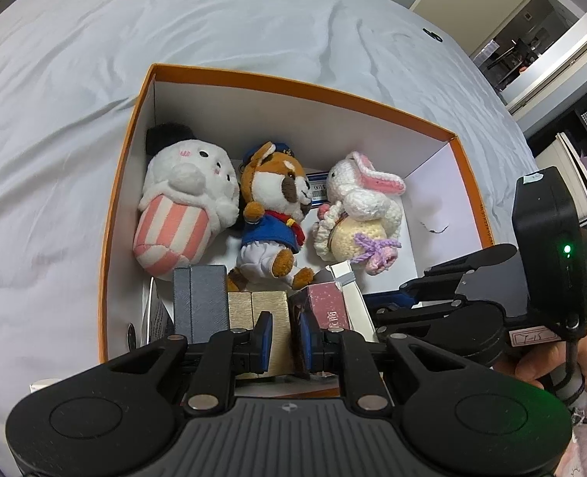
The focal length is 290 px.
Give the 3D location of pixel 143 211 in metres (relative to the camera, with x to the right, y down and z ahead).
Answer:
(-0.106, -0.020, 0.185)

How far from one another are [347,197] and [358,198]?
0.037ft

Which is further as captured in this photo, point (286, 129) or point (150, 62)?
point (150, 62)

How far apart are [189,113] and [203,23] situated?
12.08 inches

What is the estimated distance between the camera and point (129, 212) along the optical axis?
157 millimetres

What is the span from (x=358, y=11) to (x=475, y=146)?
49.7cm

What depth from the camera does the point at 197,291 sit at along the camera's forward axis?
16.0cm

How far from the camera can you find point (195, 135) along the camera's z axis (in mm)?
232

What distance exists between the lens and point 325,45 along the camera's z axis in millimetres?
447

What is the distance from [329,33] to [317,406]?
628mm

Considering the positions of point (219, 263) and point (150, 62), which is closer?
point (219, 263)

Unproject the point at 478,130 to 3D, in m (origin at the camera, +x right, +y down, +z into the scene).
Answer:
(0.456, -0.271, 0.569)

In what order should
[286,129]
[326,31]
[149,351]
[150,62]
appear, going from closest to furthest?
[149,351] < [286,129] < [150,62] < [326,31]

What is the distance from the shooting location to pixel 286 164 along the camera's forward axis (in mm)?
238

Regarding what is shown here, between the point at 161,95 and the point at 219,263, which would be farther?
the point at 219,263

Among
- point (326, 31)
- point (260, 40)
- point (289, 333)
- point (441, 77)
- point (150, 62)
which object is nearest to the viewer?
point (289, 333)

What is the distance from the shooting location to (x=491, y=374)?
0.195 ft

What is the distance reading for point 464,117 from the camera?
56.2 centimetres

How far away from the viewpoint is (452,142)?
10.44 inches

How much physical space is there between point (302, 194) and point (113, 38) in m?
0.39

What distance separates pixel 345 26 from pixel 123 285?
2.231ft

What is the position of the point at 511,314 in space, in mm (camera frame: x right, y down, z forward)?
(120, 40, 121)

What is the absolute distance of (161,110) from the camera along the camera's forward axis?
0.649ft
